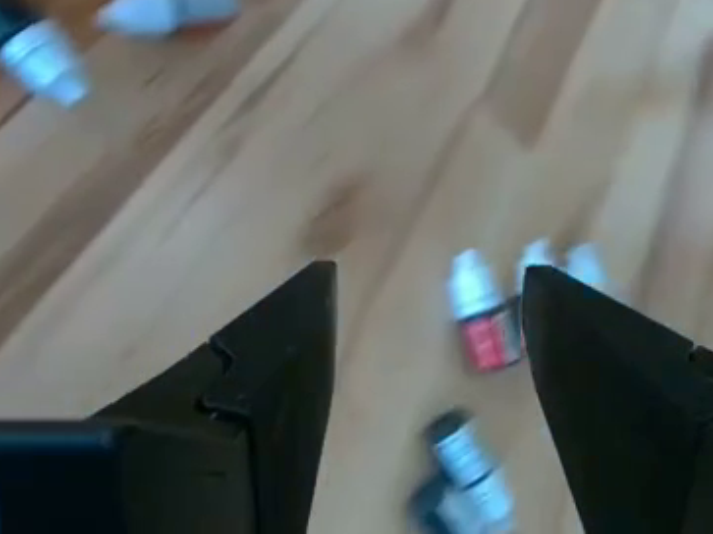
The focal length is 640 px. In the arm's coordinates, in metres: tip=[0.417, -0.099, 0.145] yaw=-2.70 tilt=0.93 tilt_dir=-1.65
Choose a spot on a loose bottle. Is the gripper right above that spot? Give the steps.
Loose bottle: pixel (484, 317)
Spot straight below the gripper: (192, 379)
Error right in the image ≈ 0.112 m
Error up in the image ≈ 0.030 m
Image right, in the arm's axes = (cos(yaw), sin(yaw)) = (cos(-2.70), sin(-2.70)) = (-0.904, -0.427)
Image up, in the arm's axes = (-sin(yaw), cos(yaw)) = (0.427, -0.904)
Move = error right × image right + error up × image up = 0.112 × (-0.904, -0.427) + 0.030 × (0.427, -0.904) = (-0.088, -0.075) m
Target = tip + move = (0.417, -0.099) + (-0.088, -0.075) = (0.329, -0.174) m
Distance to move = √((-0.088)² + (-0.075)²) = 0.116 m
Lined up (within 0.02 m)? 0.116 ≥ 0.02, so no
